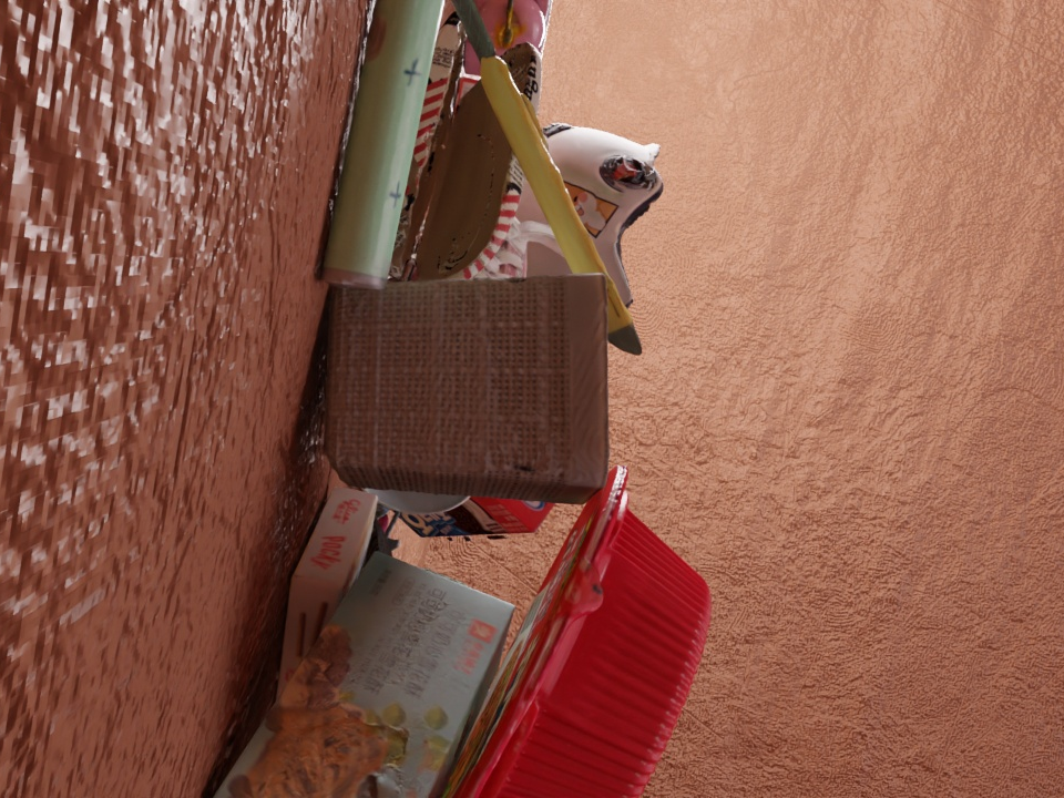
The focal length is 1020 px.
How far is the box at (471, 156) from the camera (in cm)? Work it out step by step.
Opposite edges: (503, 0), (477, 277)
True size ≈ 14.7 cm
Size in pixels = sqrt((503 - 477)^2 + (277 - 0)^2) = 278 px
Depth = focal length * true size / size in pixels = 1020 * 14.7 / 278 = 53.9 cm
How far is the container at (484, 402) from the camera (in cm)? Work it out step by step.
Opposite edges: (325, 388), (607, 388)
True size ≈ 12.4 cm
Size in pixels = 607 - 325 = 282 px
Depth = focal length * true size / size in pixels = 1020 * 12.4 / 282 = 44.9 cm
